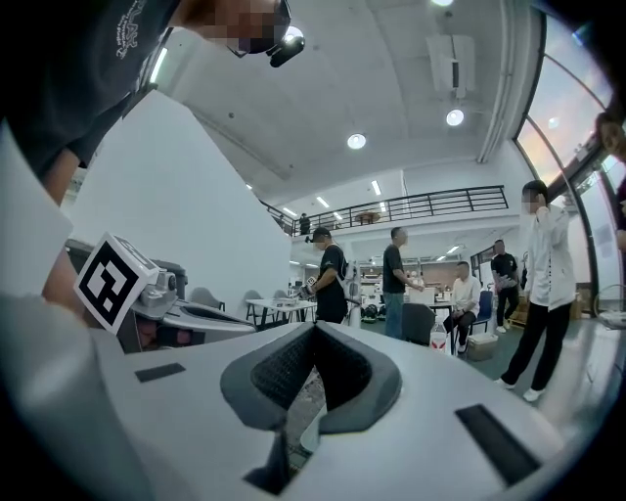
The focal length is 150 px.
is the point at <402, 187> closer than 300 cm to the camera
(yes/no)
No

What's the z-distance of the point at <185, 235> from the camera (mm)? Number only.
1671

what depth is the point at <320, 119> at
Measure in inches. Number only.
145.1

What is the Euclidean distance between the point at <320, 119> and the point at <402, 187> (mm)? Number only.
4164

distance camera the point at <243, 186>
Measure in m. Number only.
2.580

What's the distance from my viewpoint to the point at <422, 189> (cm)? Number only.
403.8

